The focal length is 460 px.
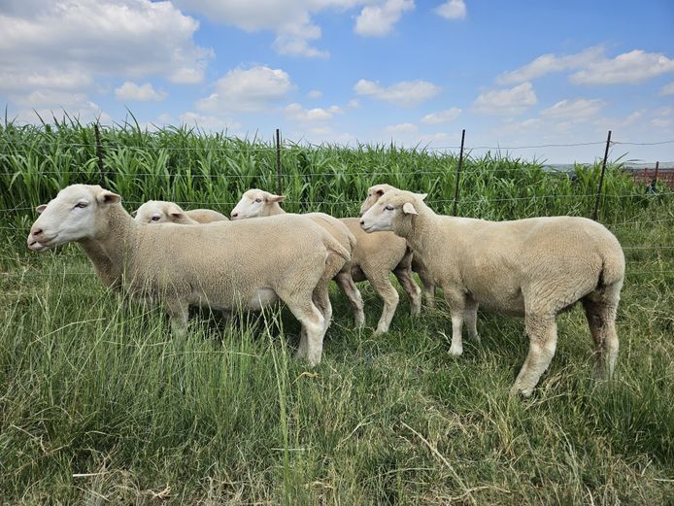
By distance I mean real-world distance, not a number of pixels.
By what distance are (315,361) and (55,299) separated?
2374 millimetres

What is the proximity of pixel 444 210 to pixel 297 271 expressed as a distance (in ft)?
18.5

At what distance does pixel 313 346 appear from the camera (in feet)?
12.3

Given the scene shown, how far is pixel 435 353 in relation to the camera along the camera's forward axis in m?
4.02

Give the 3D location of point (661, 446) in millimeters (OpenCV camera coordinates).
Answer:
(1844, 1097, 2629)

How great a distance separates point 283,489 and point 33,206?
23.8 feet

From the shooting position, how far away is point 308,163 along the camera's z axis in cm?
914

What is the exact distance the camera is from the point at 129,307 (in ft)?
11.7

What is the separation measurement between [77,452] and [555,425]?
9.07 ft

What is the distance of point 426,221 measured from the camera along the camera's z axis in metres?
4.27

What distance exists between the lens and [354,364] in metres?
3.66

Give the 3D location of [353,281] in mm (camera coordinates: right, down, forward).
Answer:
(169, 296, 4871)

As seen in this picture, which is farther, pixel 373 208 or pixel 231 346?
pixel 373 208

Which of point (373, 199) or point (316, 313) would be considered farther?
point (373, 199)

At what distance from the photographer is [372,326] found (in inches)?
189

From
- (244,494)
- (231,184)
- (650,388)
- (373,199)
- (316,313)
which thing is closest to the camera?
(244,494)

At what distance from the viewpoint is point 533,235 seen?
11.1ft

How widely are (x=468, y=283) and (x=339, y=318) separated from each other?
1637mm

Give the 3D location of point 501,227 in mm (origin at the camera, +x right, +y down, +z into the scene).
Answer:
(1322, -203, 3721)

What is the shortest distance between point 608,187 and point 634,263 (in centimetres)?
353

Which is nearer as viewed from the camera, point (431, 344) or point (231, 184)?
point (431, 344)

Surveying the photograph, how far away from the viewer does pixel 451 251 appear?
4020 mm

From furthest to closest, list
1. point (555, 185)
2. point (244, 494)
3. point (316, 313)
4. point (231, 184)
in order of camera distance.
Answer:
point (555, 185), point (231, 184), point (316, 313), point (244, 494)
